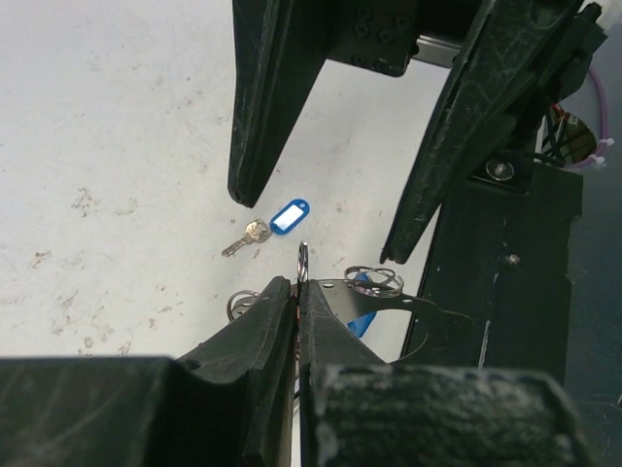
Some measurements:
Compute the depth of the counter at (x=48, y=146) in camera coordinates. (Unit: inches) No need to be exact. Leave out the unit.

19

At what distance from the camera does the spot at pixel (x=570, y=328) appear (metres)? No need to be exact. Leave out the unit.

0.38

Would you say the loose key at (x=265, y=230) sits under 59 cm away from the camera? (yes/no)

yes

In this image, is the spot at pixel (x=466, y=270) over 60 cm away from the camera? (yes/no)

no

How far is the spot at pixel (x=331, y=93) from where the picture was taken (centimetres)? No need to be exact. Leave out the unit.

52

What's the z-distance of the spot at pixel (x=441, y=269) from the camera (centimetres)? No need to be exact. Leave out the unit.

40

